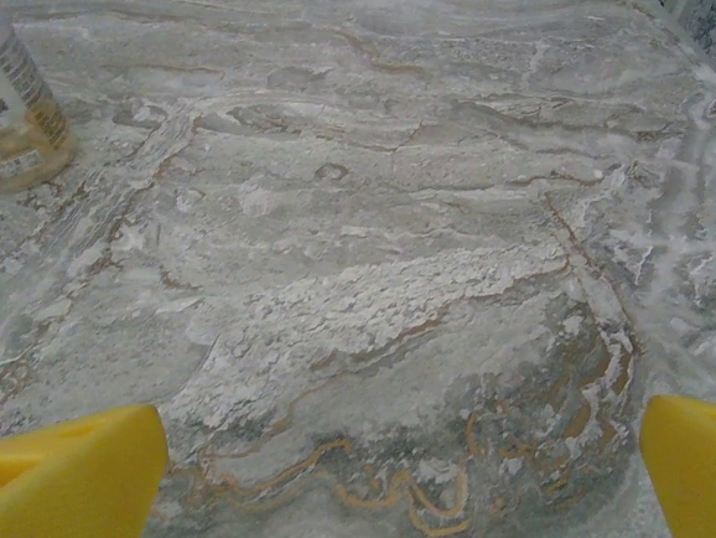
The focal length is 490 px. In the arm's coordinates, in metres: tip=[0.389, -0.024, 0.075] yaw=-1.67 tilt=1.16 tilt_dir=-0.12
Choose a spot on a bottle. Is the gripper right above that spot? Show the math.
Bottle: pixel (37, 141)
Spot straight below the gripper: (395, 500)
Error right in the picture ≈ -0.146 m
Error up in the picture ≈ 0.127 m
Picture right, in the arm's axes = (cos(yaw), sin(yaw)) = (cos(-1.67), sin(-1.67)) = (-0.099, -0.995)
Picture up, in the arm's axes = (-sin(yaw), cos(yaw)) = (0.995, -0.099)
Move = error right × picture right + error up × picture up = -0.146 × (-0.099, -0.995) + 0.127 × (0.995, -0.099) = (0.141, 0.133) m
Goal = tip + move = (0.389, -0.024) + (0.141, 0.133) = (0.530, 0.109) m
Length of the move = √(0.141² + 0.133²) = 0.194 m
Lined up (within 0.02 m)? 0.194 ≥ 0.02, so no
